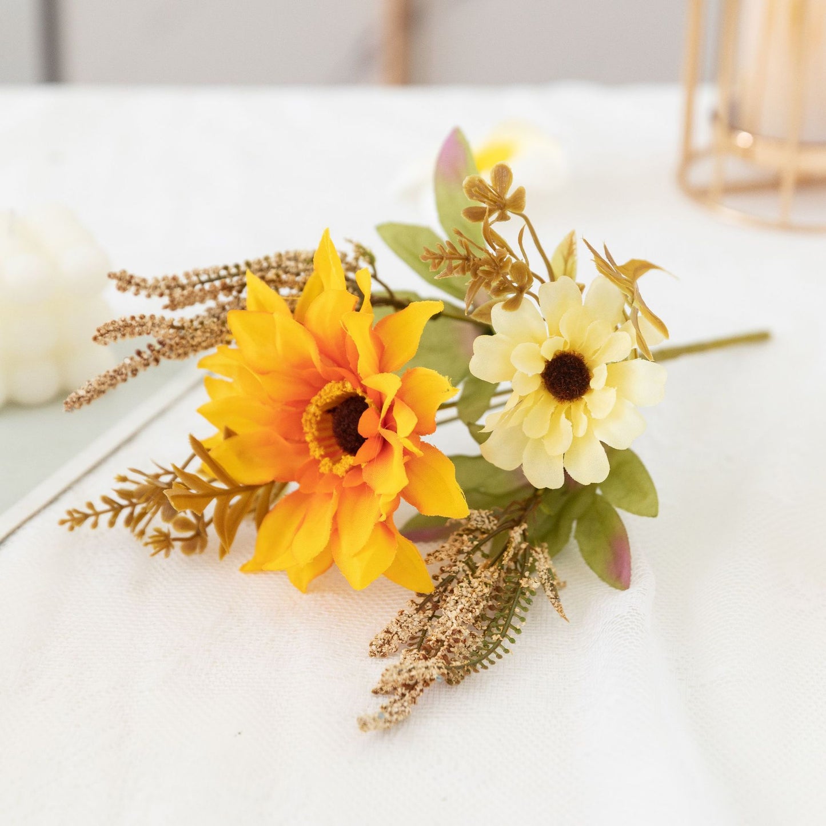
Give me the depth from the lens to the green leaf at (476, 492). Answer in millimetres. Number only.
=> 392
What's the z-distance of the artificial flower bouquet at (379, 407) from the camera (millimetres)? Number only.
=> 352
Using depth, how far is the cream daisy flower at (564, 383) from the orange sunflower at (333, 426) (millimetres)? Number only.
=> 60
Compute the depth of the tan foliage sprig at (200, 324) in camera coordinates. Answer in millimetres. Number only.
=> 377
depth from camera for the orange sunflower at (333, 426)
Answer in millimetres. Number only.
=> 363
